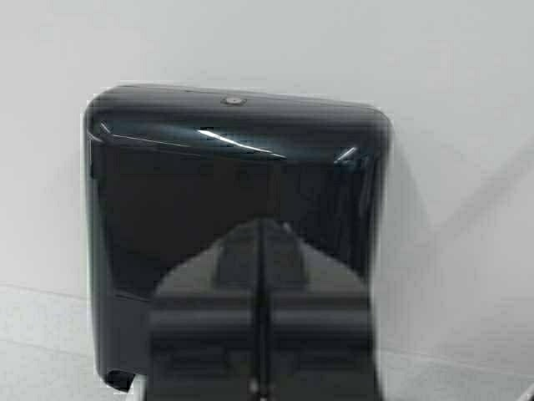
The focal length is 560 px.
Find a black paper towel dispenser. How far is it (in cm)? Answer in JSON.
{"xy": [238, 185], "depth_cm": 50.4}
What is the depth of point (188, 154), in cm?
51.0
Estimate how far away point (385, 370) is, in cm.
71.6
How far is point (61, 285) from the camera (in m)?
0.779
